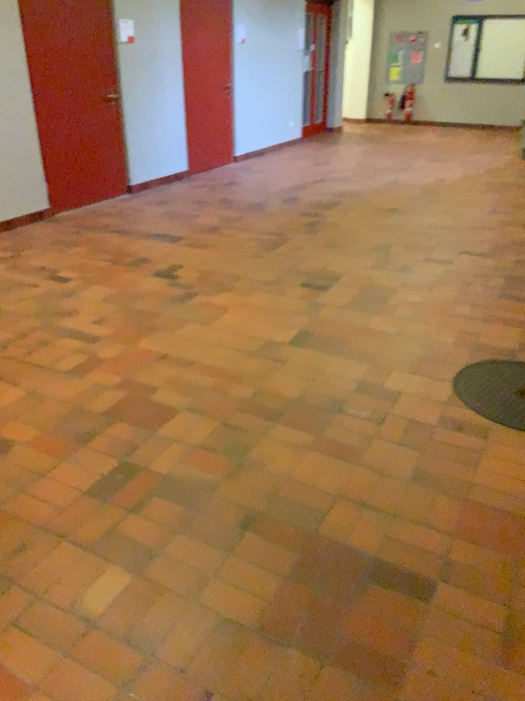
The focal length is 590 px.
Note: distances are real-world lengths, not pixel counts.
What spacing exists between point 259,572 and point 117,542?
1.56 ft

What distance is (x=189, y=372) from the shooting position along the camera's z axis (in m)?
2.91

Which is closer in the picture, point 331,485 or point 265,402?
point 331,485

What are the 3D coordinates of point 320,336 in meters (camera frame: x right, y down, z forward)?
(0.33, -0.03, 3.28)

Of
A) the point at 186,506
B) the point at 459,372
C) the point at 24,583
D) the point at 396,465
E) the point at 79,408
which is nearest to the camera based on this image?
the point at 24,583

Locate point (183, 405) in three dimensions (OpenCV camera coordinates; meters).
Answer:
(-0.35, 0.28, 2.64)

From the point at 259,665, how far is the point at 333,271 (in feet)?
10.2

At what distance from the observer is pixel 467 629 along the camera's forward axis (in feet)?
5.29

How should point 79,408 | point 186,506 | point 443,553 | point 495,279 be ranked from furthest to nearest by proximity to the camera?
point 495,279, point 79,408, point 186,506, point 443,553

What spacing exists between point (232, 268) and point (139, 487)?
244 centimetres

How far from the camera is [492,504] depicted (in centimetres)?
208

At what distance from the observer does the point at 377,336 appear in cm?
328

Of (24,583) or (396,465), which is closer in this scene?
(24,583)

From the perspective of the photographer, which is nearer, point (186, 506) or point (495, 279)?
point (186, 506)

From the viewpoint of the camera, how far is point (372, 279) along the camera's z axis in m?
4.11

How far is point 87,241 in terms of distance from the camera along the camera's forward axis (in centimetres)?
491

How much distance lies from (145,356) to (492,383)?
68.6 inches

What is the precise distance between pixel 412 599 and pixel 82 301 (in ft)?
9.07

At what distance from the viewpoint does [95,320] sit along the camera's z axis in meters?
3.46

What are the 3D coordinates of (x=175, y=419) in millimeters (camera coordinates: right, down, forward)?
(-375, 330, 2543)

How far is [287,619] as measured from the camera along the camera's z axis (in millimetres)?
1641

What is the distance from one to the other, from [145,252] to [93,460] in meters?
2.65

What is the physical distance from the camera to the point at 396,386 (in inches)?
110
